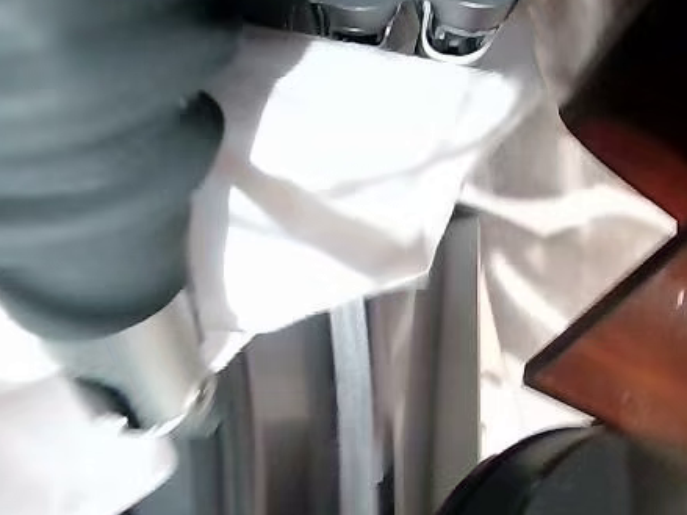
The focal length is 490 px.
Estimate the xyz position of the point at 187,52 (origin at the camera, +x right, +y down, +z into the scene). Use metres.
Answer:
(-0.018, -0.024, 0.057)

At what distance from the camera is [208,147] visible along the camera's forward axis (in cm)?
7.0

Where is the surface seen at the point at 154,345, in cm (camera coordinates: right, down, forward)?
(-3.2, 1.5, 8.0)

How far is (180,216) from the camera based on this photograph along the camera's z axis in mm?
74

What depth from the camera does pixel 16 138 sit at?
52 millimetres

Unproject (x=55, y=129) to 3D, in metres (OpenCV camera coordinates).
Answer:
(-0.032, -0.014, 0.052)

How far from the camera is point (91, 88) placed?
0.167ft

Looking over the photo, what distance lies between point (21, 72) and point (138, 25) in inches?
0.50

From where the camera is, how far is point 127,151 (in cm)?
5.9

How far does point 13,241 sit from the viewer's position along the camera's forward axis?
6.1 cm

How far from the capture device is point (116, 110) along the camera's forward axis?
55 millimetres

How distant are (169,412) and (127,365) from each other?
0.01 m

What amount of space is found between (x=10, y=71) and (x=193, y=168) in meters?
0.03

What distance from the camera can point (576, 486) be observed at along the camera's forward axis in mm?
136

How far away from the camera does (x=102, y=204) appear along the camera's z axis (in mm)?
63
